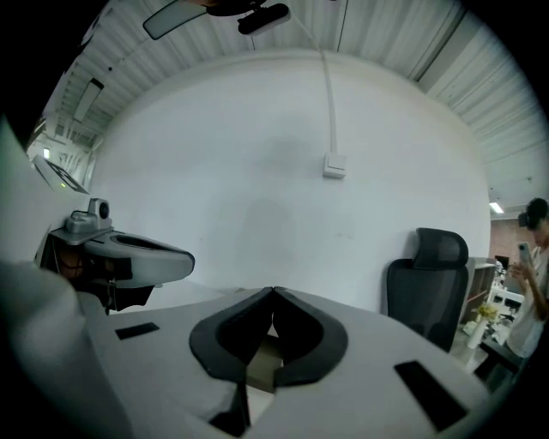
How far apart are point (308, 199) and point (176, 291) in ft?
2.18

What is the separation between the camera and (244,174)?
501 mm

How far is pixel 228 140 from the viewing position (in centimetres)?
51.1

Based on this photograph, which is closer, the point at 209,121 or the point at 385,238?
the point at 385,238

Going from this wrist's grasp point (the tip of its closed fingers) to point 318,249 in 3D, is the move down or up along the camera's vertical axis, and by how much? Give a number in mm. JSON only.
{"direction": "down", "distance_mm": 56}

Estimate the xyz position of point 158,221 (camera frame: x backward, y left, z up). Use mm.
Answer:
(-543, 604, -2)

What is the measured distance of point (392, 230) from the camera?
439 millimetres

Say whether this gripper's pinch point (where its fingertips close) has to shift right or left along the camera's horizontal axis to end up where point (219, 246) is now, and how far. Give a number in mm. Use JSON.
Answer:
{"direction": "left", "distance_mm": 220}

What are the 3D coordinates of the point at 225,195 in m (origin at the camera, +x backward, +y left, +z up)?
(-0.507, 0.201, 0.108)

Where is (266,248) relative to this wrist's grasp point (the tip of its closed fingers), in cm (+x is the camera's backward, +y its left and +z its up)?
(-38.1, 2.2, -5.0)

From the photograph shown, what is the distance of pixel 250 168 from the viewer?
1.636ft

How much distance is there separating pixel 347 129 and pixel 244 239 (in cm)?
66.0

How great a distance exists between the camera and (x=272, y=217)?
487mm

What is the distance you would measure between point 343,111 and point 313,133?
8.76 inches

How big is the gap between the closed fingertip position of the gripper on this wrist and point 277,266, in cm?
39.5

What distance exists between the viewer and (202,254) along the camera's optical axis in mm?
514

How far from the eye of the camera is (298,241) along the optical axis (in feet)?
1.56

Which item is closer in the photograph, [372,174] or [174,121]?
[372,174]

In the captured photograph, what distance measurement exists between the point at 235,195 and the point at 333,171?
39.4 cm

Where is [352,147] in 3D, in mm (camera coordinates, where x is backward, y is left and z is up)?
(-460, -335, 319)

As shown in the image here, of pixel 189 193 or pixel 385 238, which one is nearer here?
pixel 385 238

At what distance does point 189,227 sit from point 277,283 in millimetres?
454

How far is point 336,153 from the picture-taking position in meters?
0.46

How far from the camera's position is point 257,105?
0.50 metres

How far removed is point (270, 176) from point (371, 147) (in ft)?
1.58
